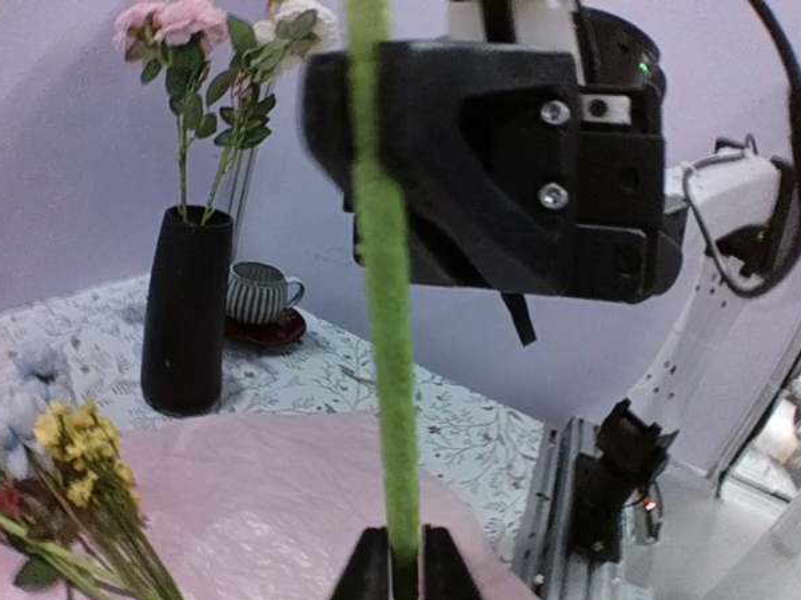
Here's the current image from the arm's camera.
Where is the black vase at (184, 314) relative to the stem at (386, 334) in the image, left or right?
[A] left
[B] right
Answer: A
camera-relative depth of the black vase at (184, 314) versus the stem at (386, 334): closer or farther?
[A] farther
[B] closer
Answer: A
